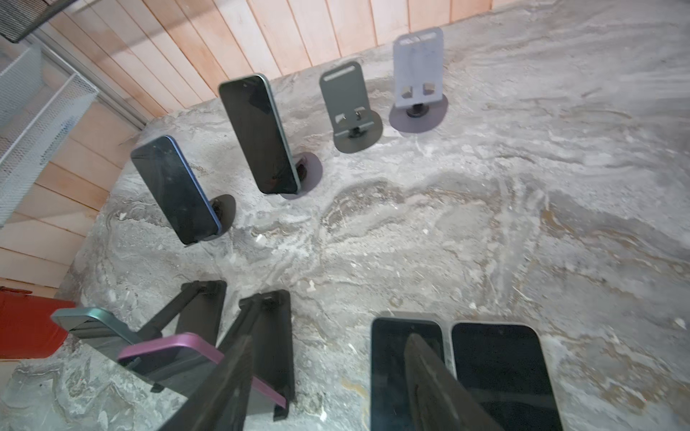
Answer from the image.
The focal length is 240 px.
> Would at least one of these be false in the camera view: 'the purple phone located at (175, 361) is right of the gripper', 'the gripper is left of the purple phone'?
a: no
b: yes
b
> To separate the purple phone from the gripper, is it good advice to move the purple phone toward the camera image's left?
a: yes
b: no
a
